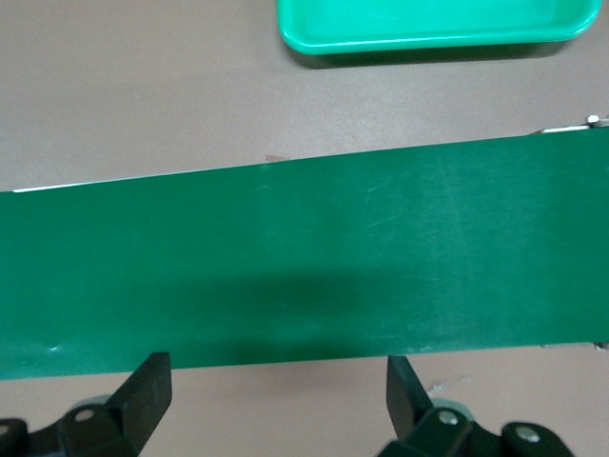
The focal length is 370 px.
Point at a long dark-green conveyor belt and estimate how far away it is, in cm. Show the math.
Position in the image: (463, 245)
Edge pixels: (298, 160), (311, 358)
Size in the image = √((311 − 298)² + (358 − 160)²) = 198 px
True size ≈ 14.5 cm
Distance = focal length × true size / size in the image = 370 × 14.5 / 198 = 27.1 cm
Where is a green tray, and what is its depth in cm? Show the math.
Position in the image: (314, 26)
Edge pixels: (279, 27), (587, 27)
Size in the image = 587 − 279 = 308 px
True size ≈ 24.3 cm
Distance = focal length × true size / size in the image = 370 × 24.3 / 308 = 29.2 cm
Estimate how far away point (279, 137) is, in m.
0.334
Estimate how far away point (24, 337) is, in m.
0.289
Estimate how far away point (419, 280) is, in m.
0.263
